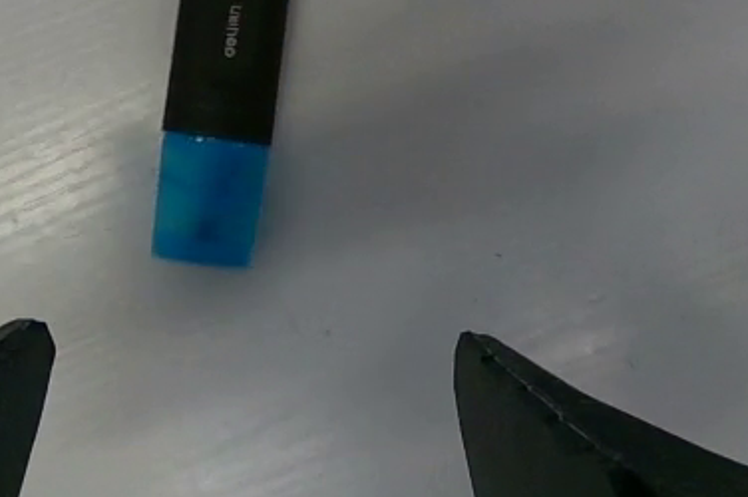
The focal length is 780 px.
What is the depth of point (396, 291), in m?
0.212
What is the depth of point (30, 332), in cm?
14.5
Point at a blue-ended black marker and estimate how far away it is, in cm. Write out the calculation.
Pixel: (231, 20)
Edges: (175, 38), (281, 53)
Apparent size = √((281 − 175)² + (53 − 38)²) = 107 px
True size ≈ 2.6 cm
Distance = focal length × true size / apparent size = 780 × 2.6 / 107 = 19.0 cm
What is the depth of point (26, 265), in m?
0.209
